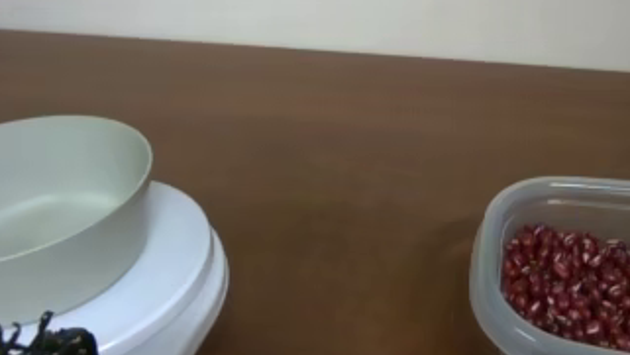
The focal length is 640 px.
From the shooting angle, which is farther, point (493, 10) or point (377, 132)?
point (493, 10)

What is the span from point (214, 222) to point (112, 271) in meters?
0.117

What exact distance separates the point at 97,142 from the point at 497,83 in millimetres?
352

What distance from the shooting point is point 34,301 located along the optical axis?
285 mm

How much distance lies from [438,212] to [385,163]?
70 millimetres

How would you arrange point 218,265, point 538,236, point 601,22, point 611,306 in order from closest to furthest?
point 611,306 < point 538,236 < point 218,265 < point 601,22

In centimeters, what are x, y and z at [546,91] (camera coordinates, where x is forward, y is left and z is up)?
(53.9, -20.6, 7.6)

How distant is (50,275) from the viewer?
280 millimetres

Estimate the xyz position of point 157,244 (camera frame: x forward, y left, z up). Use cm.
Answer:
(33.5, 7.6, -3.2)

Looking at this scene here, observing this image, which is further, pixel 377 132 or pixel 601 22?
pixel 601 22

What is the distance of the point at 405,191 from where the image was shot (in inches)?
16.98

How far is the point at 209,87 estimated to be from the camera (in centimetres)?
58.7

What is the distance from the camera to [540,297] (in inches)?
10.18

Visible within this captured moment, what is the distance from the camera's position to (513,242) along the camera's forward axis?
285 mm

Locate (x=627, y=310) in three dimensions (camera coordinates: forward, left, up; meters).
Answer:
(0.251, -0.129, -0.056)

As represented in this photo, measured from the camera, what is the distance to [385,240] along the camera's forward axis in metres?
0.389

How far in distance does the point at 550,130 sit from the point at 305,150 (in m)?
0.193

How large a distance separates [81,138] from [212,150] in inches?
5.69

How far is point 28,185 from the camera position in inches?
14.44

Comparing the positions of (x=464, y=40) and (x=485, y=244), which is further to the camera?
(x=464, y=40)

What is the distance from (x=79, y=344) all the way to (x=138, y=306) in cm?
21.5

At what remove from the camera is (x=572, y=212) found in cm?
29.3

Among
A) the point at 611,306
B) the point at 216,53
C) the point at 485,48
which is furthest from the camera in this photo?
the point at 216,53
